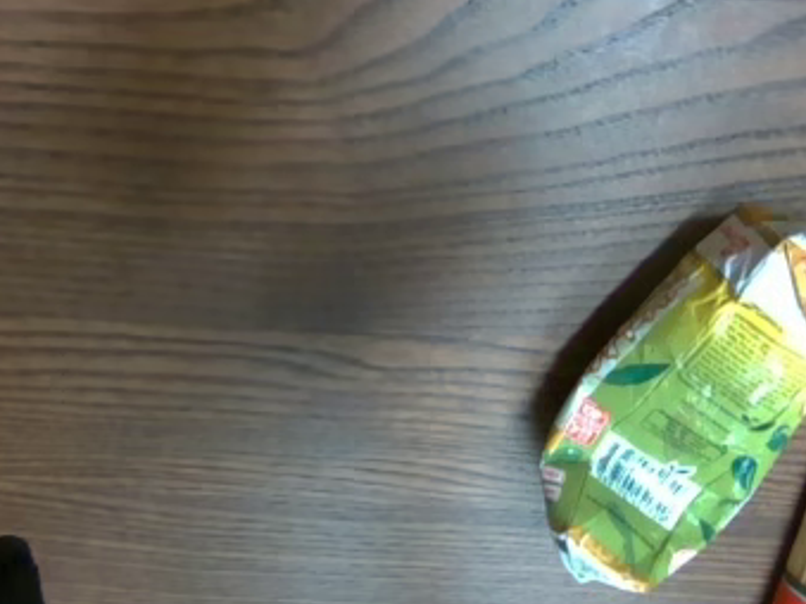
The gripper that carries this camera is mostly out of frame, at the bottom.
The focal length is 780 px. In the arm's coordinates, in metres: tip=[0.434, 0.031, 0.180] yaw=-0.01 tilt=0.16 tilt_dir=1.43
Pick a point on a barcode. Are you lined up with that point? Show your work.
Barcode: at (655, 486)
Spot straight below the gripper: (421, 246)
Error right in the image ≈ 0.080 m
Error up in the image ≈ -0.073 m
Image right, in the arm's axes = (cos(yaw), sin(yaw)) = (cos(-0.01), sin(-0.01)) = (1.000, -0.010)
Image up, in the arm's axes = (-sin(yaw), cos(yaw)) = (0.010, 1.000)
Move = error right * image right + error up * image up = 0.080 * (1.000, -0.010) + (-0.073) * (0.010, 1.000) = (0.079, -0.074) m
Target = tip + move = (0.434, 0.031) + (0.079, -0.074) = (0.513, -0.043) m
Length of the move = sqrt(0.079^2 + (-0.074)^2) = 0.108 m
Lined up (within 0.02 m)? 0.108 >= 0.02, so no
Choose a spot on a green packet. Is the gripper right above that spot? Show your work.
Green packet: at (702, 381)
Spot straight below the gripper: (421, 246)
Error right in the image ≈ 0.089 m
Error up in the image ≈ -0.032 m
Image right, in the arm's axes = (cos(yaw), sin(yaw)) = (cos(-0.01), sin(-0.01)) = (1.000, -0.010)
Image up, in the arm's axes = (-sin(yaw), cos(yaw)) = (0.010, 1.000)
Move = error right * image right + error up * image up = 0.089 * (1.000, -0.010) + (-0.032) * (0.010, 1.000) = (0.089, -0.033) m
Target = tip + move = (0.434, 0.031) + (0.089, -0.033) = (0.523, -0.002) m
Length of the move = sqrt(0.089^2 + (-0.033)^2) = 0.095 m
Lined up (within 0.02 m)? 0.095 >= 0.02, so no
